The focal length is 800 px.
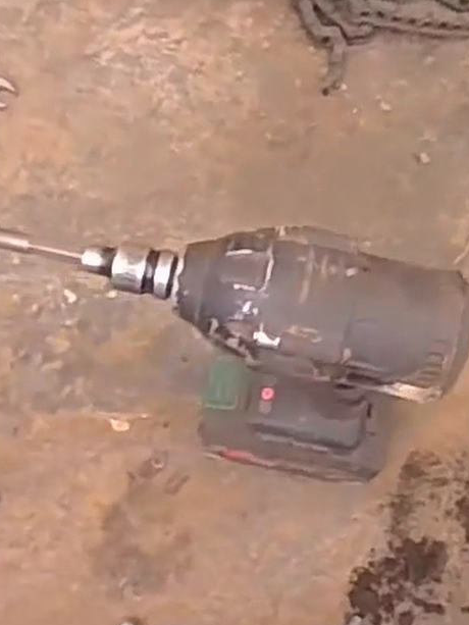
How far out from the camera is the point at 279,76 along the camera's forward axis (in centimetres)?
67.0

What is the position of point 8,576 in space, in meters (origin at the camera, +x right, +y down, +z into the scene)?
(-0.152, 0.178, 0.540)

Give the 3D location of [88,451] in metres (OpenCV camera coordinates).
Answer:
(-0.103, 0.098, 0.567)

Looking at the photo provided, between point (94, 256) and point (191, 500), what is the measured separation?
0.850 ft

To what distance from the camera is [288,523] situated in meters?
0.547

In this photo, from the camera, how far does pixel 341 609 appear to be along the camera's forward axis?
0.531m

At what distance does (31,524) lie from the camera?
0.549 m

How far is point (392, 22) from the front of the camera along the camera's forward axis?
668 millimetres

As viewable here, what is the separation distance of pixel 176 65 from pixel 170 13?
2.07 inches

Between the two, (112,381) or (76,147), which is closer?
(112,381)

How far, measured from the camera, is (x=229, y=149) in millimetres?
647

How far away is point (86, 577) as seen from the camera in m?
0.539

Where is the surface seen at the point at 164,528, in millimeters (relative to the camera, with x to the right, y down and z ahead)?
(-48, 149, 549)

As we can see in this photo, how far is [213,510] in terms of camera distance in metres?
0.552

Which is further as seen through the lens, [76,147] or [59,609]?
[76,147]

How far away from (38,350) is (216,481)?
162 mm

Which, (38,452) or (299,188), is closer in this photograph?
(38,452)

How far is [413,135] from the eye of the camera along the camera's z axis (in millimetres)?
651

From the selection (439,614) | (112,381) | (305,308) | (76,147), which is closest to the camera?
(305,308)

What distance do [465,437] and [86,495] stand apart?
0.274 m

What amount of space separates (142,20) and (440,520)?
0.471 m

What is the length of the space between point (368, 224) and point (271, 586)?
28.1cm

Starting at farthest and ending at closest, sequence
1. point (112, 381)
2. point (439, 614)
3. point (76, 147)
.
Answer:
1. point (76, 147)
2. point (112, 381)
3. point (439, 614)
